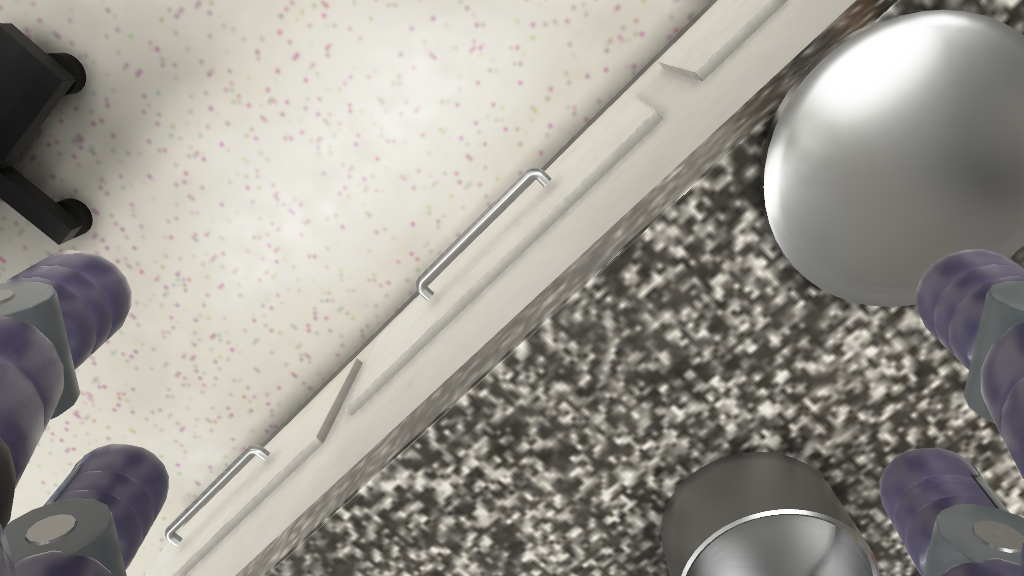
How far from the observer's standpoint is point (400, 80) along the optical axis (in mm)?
1256

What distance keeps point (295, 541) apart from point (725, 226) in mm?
335

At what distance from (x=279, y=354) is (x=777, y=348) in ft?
3.934

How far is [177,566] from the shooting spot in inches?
44.25

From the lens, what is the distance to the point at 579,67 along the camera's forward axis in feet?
4.075

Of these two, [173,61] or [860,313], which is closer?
[860,313]

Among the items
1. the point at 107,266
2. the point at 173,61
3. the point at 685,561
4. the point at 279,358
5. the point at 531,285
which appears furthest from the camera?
the point at 279,358

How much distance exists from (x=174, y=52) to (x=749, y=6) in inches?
37.21

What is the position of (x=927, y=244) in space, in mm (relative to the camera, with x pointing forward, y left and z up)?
(377, -215, 23)

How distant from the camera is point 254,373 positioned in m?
1.454

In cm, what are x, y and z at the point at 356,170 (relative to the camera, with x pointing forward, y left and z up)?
(131.0, 28.0, 21.2)

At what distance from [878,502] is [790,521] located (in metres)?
0.055

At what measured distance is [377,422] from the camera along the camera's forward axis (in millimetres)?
861

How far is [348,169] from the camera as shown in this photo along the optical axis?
51.58 inches

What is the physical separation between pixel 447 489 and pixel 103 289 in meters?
0.337

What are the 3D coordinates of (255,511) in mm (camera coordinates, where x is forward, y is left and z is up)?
(1041, 367, -320)

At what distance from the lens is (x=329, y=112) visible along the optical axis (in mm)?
1277

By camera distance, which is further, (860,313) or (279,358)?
(279,358)

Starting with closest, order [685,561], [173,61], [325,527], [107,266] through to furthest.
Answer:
1. [107,266]
2. [685,561]
3. [325,527]
4. [173,61]

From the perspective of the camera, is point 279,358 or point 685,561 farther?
point 279,358

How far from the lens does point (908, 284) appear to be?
38.4 centimetres

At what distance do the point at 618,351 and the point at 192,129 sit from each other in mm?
1125

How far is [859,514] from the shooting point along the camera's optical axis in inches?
17.63
